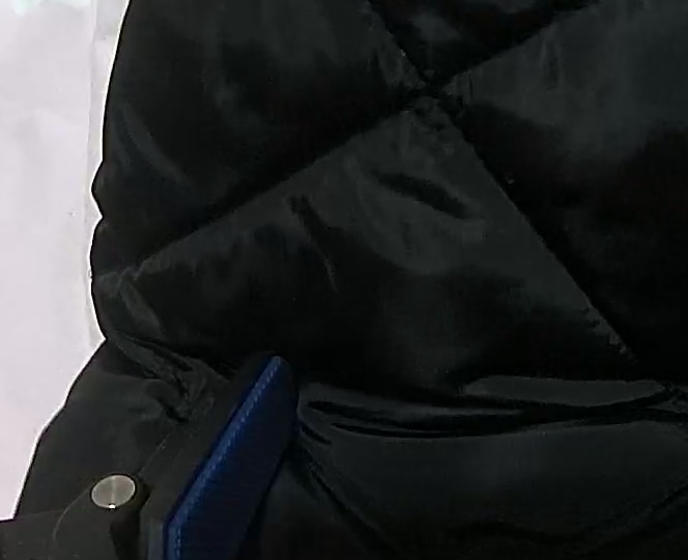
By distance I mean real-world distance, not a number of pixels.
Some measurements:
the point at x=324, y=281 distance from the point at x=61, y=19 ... 17.2cm
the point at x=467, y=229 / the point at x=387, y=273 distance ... 1.5cm
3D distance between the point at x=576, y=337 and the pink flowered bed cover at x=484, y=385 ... Can't see any pink flowered bed cover
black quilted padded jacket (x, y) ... x=514, y=84
